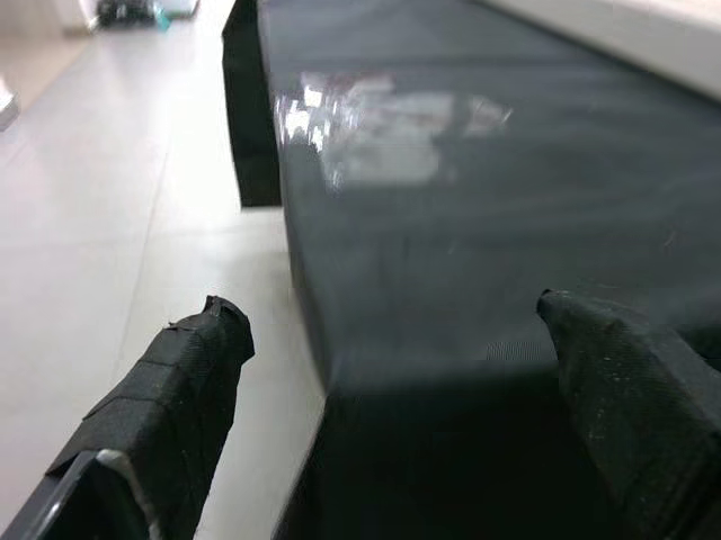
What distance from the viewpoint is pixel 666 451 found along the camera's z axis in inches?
2.59

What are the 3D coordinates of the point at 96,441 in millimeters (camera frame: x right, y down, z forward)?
(-35, 23, 60)

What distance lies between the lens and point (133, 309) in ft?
3.340

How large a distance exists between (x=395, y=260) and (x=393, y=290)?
20 mm

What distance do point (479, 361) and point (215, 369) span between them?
0.088 metres

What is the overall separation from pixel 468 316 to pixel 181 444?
11.5 cm

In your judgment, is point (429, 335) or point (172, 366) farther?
point (429, 335)

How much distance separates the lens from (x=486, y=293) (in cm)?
17.8

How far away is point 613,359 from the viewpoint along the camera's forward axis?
0.256ft

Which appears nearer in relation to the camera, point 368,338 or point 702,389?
point 702,389

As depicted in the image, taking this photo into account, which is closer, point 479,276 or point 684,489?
point 684,489

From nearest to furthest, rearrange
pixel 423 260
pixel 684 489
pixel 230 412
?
pixel 684 489
pixel 230 412
pixel 423 260

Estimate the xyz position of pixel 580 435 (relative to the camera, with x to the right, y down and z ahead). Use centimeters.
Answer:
(4.1, 3.2, 8.9)

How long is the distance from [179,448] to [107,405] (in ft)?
0.040

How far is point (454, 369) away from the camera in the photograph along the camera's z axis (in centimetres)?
14.2

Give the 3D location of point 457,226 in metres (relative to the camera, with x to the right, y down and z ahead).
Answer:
(0.043, -0.020, 0.216)

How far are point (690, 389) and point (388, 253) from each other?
5.48 inches

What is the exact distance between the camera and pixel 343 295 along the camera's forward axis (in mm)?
173

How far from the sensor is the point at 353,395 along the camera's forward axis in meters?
0.136

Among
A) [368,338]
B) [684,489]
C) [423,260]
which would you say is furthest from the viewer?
[423,260]

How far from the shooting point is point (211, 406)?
0.082 meters

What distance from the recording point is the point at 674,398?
6.4 centimetres
